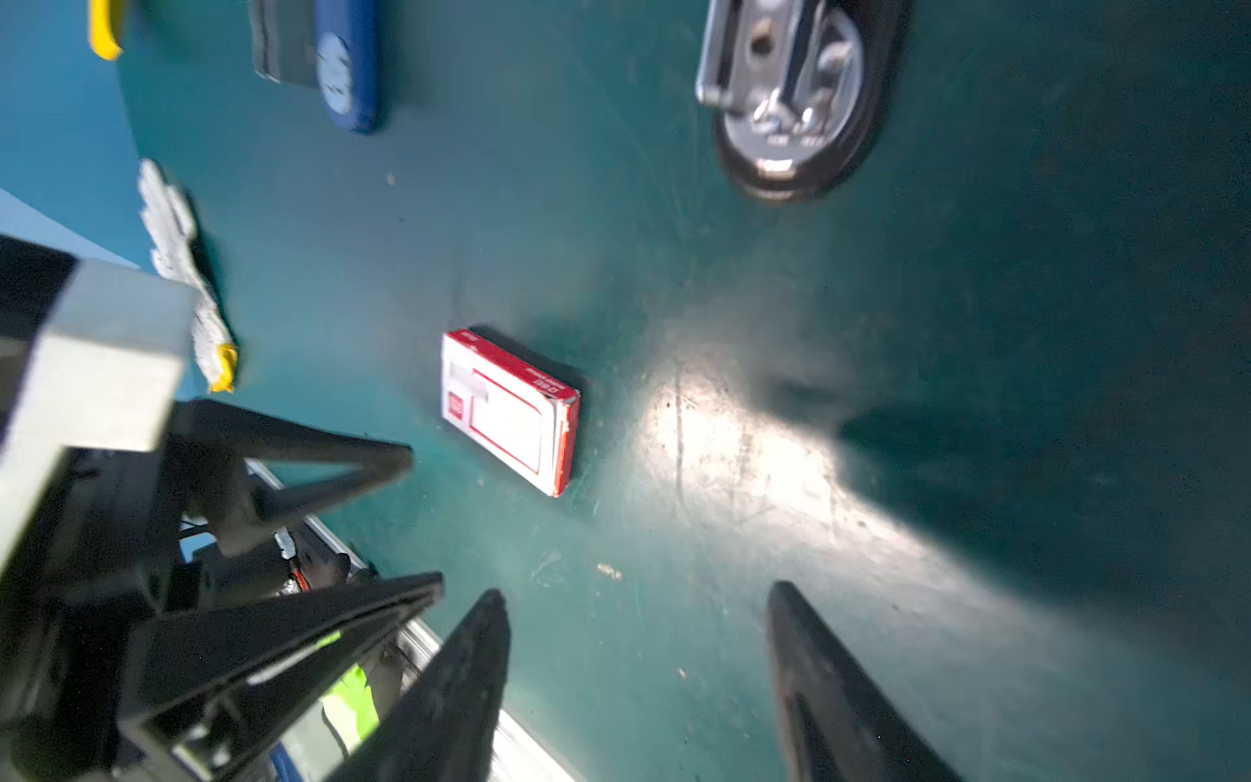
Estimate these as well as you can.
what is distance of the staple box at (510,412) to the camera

16.7 cm.

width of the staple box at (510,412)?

4.4 cm.

